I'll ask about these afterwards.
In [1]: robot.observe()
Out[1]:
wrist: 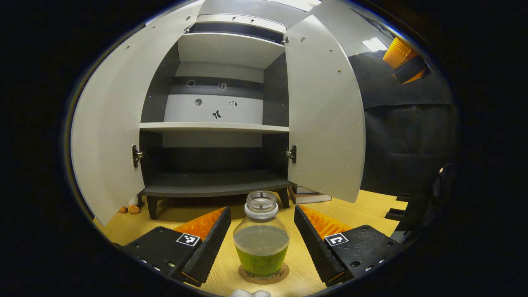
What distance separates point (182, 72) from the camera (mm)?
About 448 mm
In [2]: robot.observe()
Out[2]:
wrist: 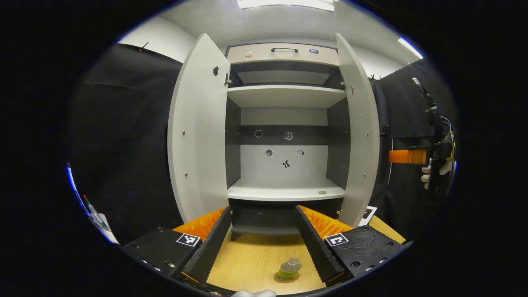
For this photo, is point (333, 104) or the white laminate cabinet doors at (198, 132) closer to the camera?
The white laminate cabinet doors at (198, 132)
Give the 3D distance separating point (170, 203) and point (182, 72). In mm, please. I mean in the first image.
About 683 mm
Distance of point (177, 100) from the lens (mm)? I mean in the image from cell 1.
About 472 mm
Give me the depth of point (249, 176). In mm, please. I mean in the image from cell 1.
About 503 mm
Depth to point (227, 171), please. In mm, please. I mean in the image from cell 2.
About 510 mm
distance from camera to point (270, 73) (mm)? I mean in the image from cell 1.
About 562 mm
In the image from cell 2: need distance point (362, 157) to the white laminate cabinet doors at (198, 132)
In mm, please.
About 465 mm
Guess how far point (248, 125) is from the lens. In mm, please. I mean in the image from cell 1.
About 356 mm
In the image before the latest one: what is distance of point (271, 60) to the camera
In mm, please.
About 527 mm
